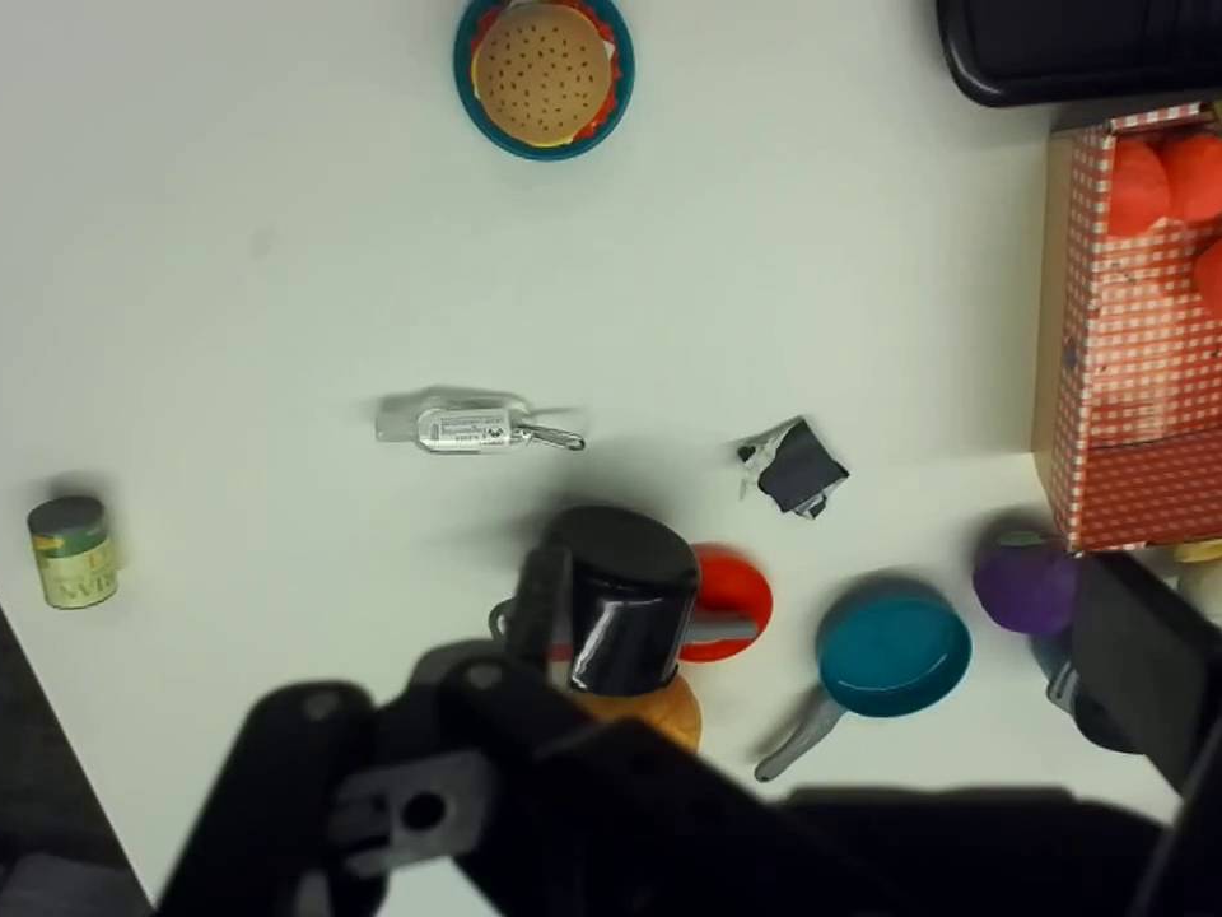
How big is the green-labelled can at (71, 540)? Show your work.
Real span ≈ 7.3 cm
Edge pixels: (61, 497), (88, 606)
Span in pixels = sqrt((88 - 61)^2 + (606 - 497)^2) = 112 px
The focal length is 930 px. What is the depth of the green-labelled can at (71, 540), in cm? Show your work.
Depth = focal length * real span / span in pixels = 930 * 7.3 / 112 = 60.6 cm
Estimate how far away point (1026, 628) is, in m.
0.68
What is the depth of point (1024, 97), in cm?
51.9
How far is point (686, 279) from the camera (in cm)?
58.3
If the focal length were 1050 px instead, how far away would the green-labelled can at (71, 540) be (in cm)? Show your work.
Depth = focal length * real span / span in pixels = 1050 * 7.3 / 112 = 68.4 cm
